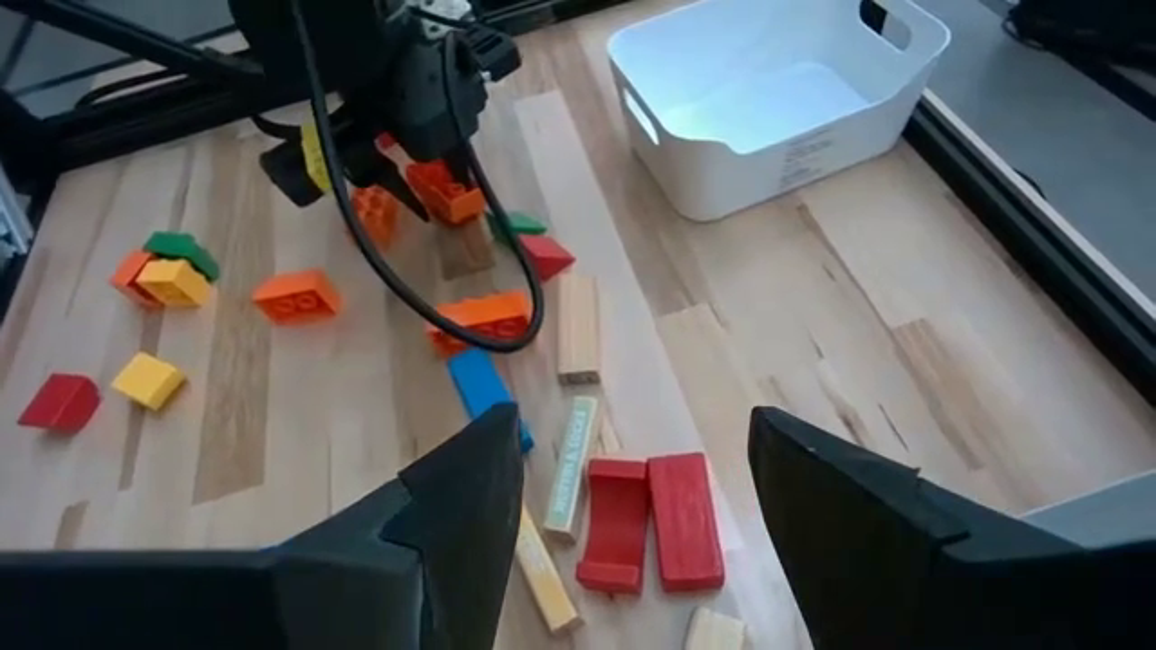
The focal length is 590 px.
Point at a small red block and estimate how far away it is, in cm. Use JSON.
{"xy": [65, 399], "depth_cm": 39.7}
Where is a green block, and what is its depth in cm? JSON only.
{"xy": [170, 244], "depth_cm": 44.9}
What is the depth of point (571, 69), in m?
0.554
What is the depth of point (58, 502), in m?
0.377
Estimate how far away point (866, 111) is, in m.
0.386
